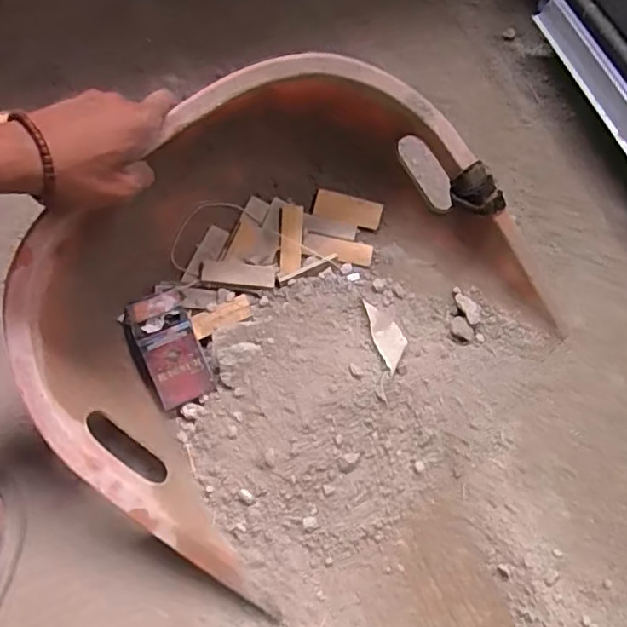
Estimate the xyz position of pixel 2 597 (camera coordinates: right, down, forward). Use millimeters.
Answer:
(-268, 245, 523)

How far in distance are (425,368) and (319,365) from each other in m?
0.101

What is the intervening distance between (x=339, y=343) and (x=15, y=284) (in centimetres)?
26.4

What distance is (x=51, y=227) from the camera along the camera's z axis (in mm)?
442

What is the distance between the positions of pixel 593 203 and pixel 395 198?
230mm

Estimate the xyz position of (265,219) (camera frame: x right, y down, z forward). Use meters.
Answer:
(-0.048, -0.095, 0.588)

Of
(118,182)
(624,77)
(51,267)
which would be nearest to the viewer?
(118,182)

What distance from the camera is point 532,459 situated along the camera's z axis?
539 millimetres

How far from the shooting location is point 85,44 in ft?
2.769

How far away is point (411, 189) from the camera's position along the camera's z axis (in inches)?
23.68

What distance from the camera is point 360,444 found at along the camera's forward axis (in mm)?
509

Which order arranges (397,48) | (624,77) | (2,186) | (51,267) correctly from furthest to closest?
(397,48), (624,77), (51,267), (2,186)

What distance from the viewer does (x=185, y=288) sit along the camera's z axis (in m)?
0.570

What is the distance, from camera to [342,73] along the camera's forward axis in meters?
0.495

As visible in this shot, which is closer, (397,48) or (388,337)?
(388,337)

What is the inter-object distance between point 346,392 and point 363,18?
538 millimetres

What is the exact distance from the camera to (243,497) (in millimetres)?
502

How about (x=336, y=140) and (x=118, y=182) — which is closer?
(x=118, y=182)

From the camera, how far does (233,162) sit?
1.858ft

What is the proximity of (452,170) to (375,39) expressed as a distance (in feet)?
1.036

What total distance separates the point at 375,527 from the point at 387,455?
0.063m

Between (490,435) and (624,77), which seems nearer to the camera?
(490,435)

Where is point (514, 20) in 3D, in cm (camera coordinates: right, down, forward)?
(27.1, -39.6, 77.1)
